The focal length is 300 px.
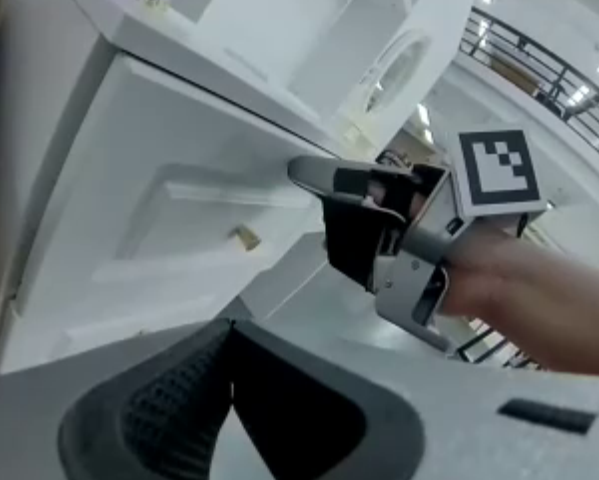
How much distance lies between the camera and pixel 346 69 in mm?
1024

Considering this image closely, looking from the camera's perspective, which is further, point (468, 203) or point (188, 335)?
point (468, 203)

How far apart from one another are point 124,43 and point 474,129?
22.6 cm

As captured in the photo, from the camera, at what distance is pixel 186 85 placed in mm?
139

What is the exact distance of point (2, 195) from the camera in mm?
166

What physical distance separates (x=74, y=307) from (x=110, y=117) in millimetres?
185

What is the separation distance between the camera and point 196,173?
19.7cm

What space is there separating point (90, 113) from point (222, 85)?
0.255 feet

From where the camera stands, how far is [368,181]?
0.225 metres

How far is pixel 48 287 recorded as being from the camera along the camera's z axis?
0.576 feet

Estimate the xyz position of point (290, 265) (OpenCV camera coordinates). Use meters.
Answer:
(-0.033, 0.096, 1.174)

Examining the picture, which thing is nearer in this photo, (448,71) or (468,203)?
(468,203)

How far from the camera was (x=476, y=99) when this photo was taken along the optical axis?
377.8 centimetres

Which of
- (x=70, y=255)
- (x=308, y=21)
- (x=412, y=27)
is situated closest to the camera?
(x=70, y=255)

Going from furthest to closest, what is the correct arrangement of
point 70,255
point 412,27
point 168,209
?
point 412,27 → point 168,209 → point 70,255

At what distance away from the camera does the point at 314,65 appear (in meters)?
1.058

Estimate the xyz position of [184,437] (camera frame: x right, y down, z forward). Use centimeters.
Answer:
(-3.2, 6.3, 8.5)

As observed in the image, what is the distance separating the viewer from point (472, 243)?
199 millimetres

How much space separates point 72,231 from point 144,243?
0.066 metres

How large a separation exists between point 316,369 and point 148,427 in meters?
0.047

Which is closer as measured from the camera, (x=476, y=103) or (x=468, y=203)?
(x=468, y=203)

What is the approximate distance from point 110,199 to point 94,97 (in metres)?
0.066

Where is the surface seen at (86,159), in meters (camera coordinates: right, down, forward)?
(-0.109, -0.039, 0.126)
